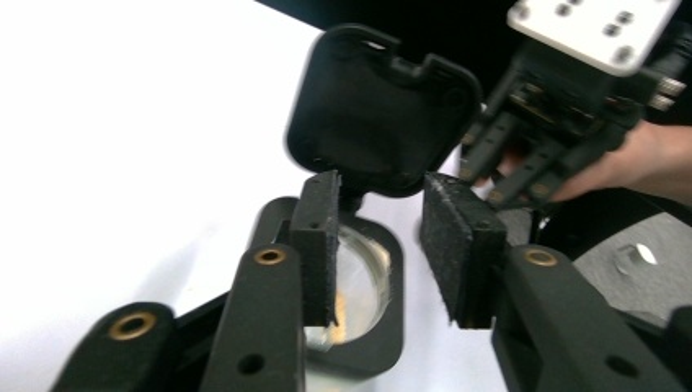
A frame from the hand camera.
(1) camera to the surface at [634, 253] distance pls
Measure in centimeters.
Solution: Approximately 159.5 cm.
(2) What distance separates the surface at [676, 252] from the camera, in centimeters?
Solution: Depth: 171.6 cm.
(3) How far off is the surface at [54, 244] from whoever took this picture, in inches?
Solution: That's 7.8 in.
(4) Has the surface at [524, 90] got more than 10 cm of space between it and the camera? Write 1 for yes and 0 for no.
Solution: 1
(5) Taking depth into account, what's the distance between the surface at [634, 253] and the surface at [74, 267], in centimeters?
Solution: Best guess: 203.5 cm.
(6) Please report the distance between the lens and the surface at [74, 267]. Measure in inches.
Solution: 7.7 in or so.
